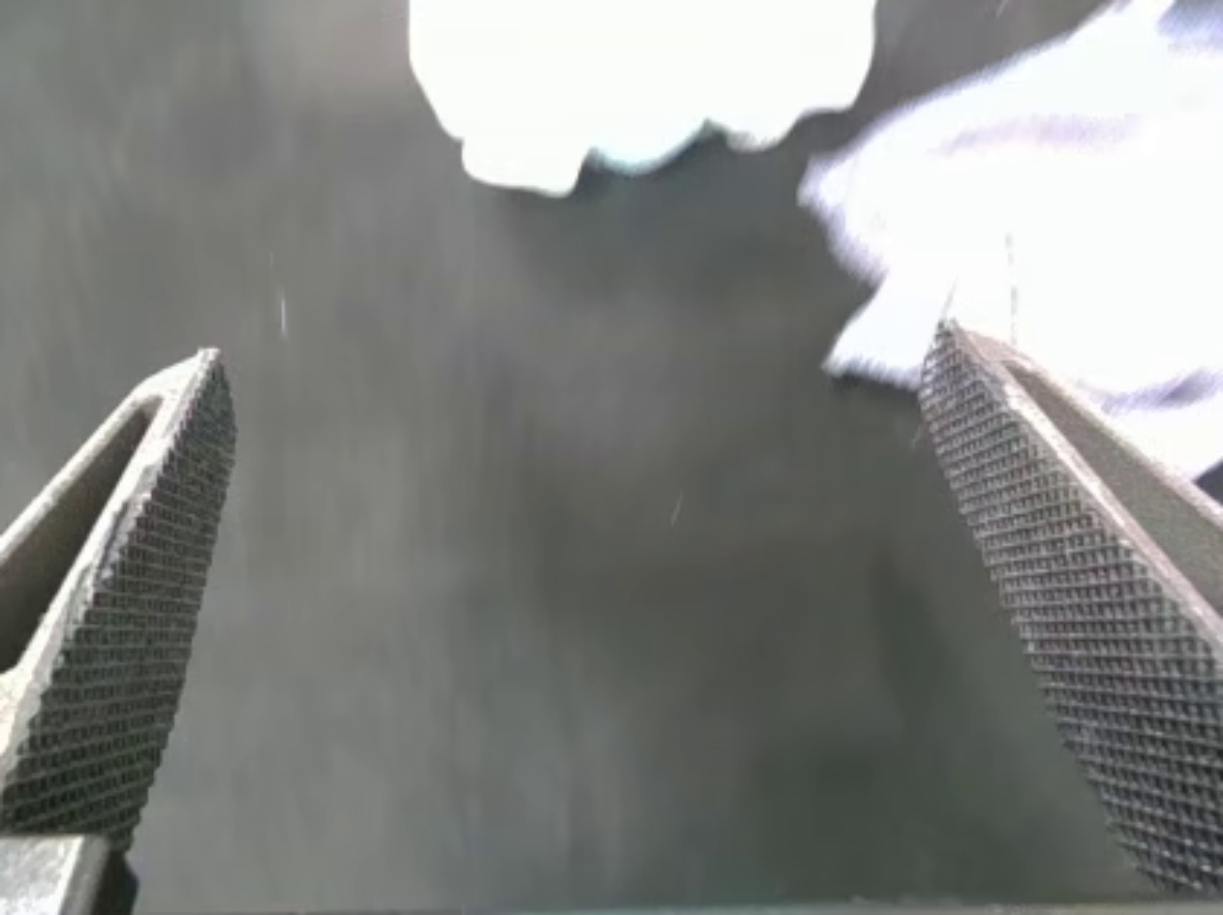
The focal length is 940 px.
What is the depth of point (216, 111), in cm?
32.2
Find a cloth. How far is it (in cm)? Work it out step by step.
Pixel: (614, 36)
Opposite edges: (411, 37), (872, 37)
Size in pixels = 872 - 411 = 461 px
Actual size ~ 12.1 cm
Distance from the camera = focal length * actual size / size in pixels = 940 * 12.1 / 461 = 24.7 cm
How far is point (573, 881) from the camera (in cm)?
22.4
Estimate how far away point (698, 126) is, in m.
0.28
